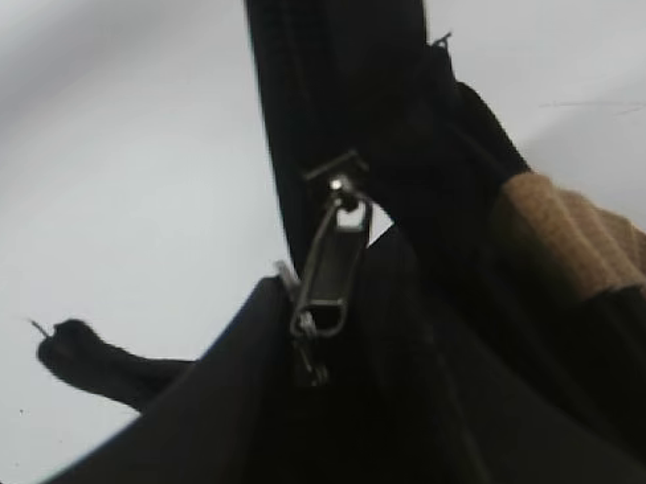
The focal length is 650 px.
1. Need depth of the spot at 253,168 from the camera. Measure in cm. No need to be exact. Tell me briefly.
The estimated depth of the spot at 253,168 from the camera is 34 cm.
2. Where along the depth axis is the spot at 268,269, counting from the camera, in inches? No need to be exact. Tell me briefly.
The camera sees the spot at 268,269 at a depth of 13 in.
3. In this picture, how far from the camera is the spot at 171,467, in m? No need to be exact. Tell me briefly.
Looking through the camera, the spot at 171,467 is about 0.07 m away.
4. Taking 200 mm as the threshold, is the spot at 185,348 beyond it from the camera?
yes
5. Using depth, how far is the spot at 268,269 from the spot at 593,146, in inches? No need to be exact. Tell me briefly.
A string stretched from the spot at 268,269 to the spot at 593,146 would measure 7 in.
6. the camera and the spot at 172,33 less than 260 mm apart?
no
